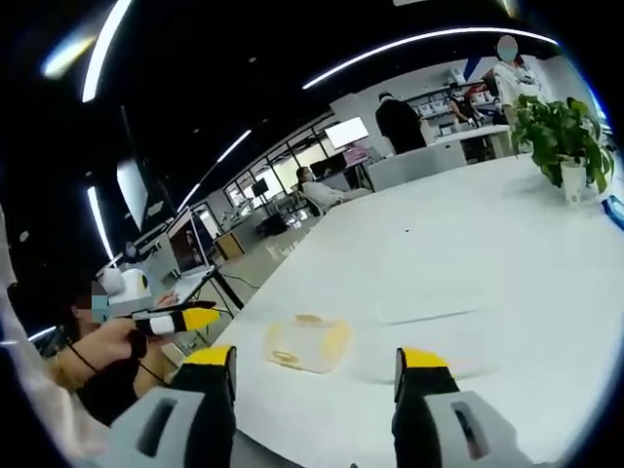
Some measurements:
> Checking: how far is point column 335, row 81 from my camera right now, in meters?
3.389 meters.
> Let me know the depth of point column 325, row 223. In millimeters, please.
1047 millimeters.
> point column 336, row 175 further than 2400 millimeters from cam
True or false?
True.
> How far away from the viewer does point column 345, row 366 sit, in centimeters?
27.5 centimeters.
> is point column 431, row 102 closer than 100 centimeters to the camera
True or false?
False.
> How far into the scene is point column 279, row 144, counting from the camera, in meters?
5.354 meters.
